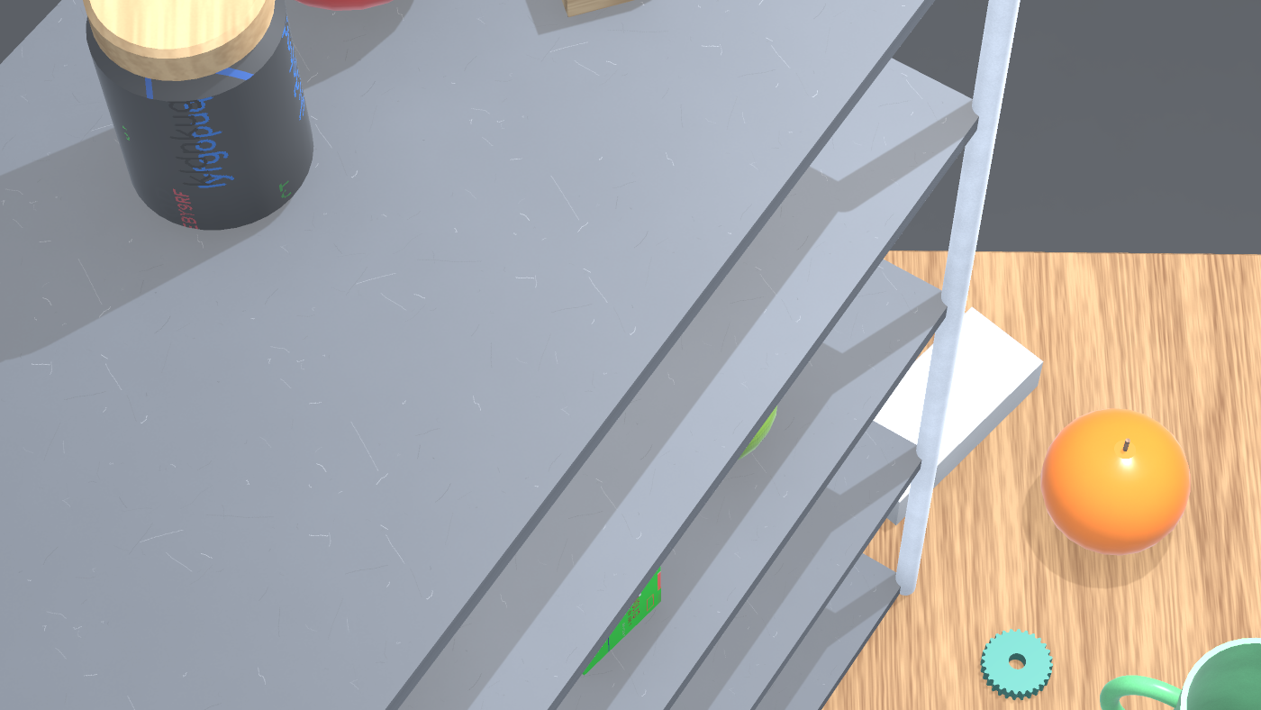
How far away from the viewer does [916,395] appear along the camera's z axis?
146.7cm

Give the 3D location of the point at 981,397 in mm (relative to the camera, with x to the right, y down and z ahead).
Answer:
(194, 24, 1465)

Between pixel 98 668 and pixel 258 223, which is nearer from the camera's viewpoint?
pixel 98 668

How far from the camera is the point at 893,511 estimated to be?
4.748ft

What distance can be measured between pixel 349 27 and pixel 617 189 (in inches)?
4.46

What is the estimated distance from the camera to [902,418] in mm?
1460

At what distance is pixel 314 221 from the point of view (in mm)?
861

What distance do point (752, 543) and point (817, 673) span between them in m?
0.301

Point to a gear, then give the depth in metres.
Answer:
[1012,677], 1.403 metres

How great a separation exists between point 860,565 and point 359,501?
2.180 ft

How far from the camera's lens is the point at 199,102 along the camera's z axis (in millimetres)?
793

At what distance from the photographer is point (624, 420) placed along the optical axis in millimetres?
987

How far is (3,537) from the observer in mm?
805

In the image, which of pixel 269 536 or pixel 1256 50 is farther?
pixel 1256 50

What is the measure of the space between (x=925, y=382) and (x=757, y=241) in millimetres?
463

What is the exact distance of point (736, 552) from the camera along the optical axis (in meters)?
1.120

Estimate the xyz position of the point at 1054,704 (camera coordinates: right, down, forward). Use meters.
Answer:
(0.224, 0.185, 1.404)

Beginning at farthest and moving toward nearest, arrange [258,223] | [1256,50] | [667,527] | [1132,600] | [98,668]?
[1256,50] > [1132,600] > [667,527] > [258,223] > [98,668]
